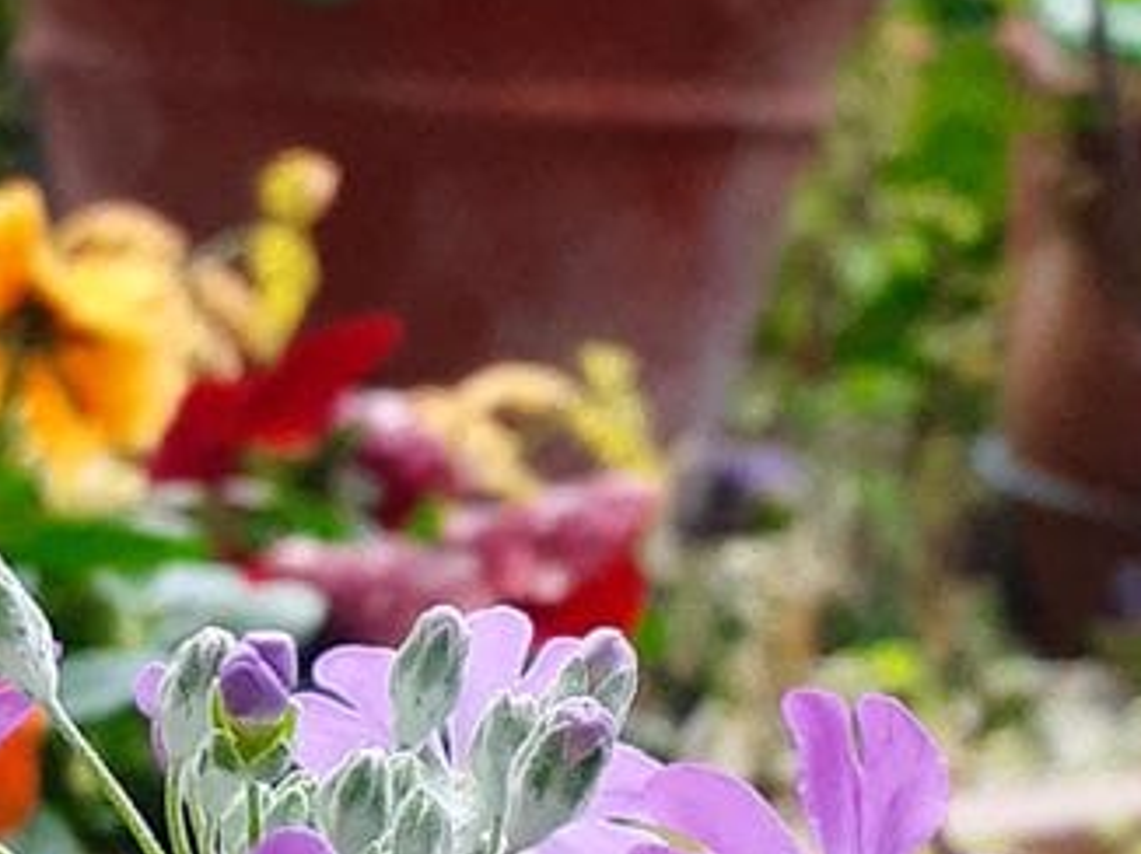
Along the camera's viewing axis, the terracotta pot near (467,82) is 140 centimeters out.
